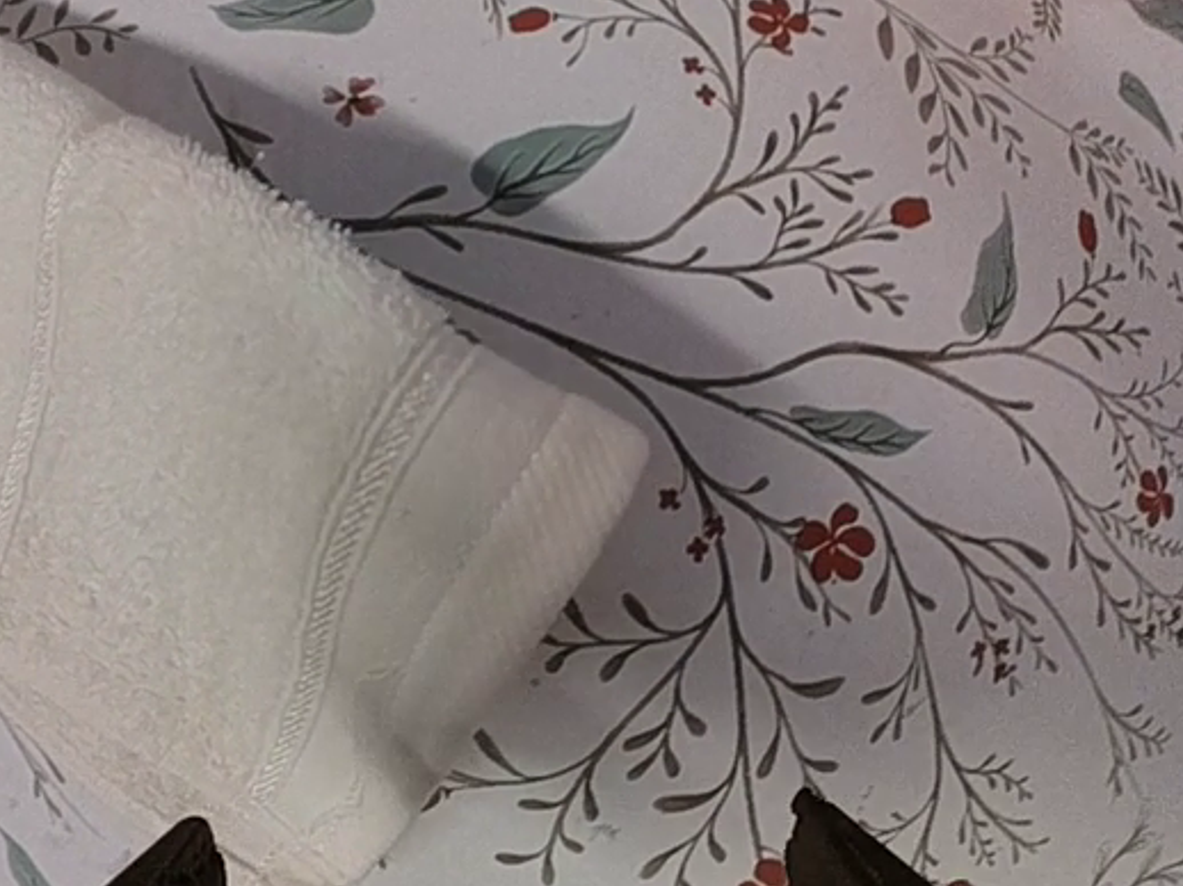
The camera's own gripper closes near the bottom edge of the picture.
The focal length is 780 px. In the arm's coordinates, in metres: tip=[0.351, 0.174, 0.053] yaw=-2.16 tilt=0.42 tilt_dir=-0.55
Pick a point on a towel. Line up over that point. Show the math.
Towel: pixel (19, 437)
Where the gripper would land: (510, 736)
Error right in the picture ≈ -0.093 m
Error up in the picture ≈ 0.058 m
Picture right, in the arm's axes = (cos(yaw), sin(yaw)) = (cos(-2.16), sin(-2.16)) = (-0.556, -0.831)
Picture up, in the arm's axes = (-sin(yaw), cos(yaw)) = (0.831, -0.556)
Move = error right · picture right + error up · picture up = -0.093 · (-0.556, -0.831) + 0.058 · (0.831, -0.556) = (0.100, 0.045) m
Goal = tip + move = (0.351, 0.174) + (0.100, 0.045) = (0.451, 0.219) m
Length of the move = √(0.100² + 0.045²) = 0.110 m
Lined up to begin with (within 0.02 m)? 0.110 ≥ 0.02, so no
